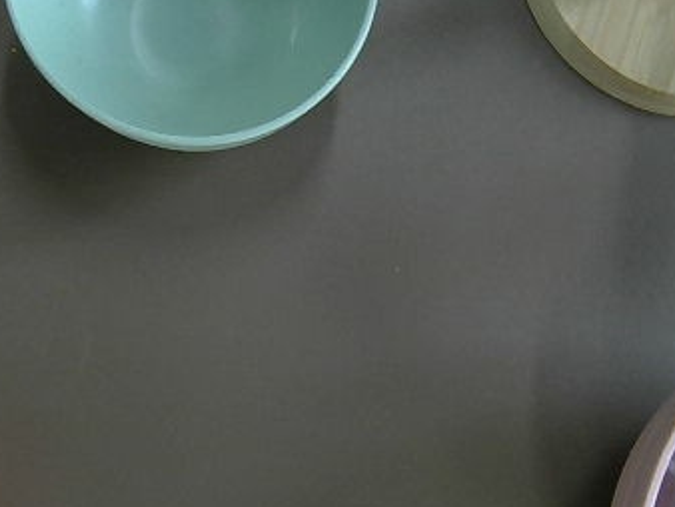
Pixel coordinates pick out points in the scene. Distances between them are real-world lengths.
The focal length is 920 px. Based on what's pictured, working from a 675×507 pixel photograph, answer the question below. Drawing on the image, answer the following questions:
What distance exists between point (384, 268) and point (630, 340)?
0.108 m

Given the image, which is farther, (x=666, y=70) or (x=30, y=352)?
(x=666, y=70)

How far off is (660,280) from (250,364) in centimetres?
17.7

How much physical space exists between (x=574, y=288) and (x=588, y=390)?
0.043 metres

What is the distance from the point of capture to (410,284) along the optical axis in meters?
0.388

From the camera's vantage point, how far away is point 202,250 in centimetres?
38.0

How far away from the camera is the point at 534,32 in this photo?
1.358 feet

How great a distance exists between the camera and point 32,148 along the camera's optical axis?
0.379 meters

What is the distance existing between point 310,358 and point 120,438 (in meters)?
0.083

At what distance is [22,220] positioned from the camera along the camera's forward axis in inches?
14.71

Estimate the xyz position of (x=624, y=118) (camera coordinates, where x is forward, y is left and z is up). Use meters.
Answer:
(0.412, -0.123, 0.057)

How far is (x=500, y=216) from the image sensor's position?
397mm

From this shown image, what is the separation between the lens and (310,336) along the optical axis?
0.379 metres

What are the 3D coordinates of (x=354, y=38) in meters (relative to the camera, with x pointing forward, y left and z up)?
(0.343, -0.006, 0.077)

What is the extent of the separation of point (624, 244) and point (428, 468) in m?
0.127

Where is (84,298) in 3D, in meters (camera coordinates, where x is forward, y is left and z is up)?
(0.371, 0.103, -0.018)

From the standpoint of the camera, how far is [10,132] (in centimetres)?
38.0

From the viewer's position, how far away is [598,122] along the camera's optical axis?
0.410m

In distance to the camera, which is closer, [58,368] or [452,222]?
[58,368]

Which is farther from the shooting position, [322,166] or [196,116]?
[322,166]

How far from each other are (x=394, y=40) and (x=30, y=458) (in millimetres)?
230
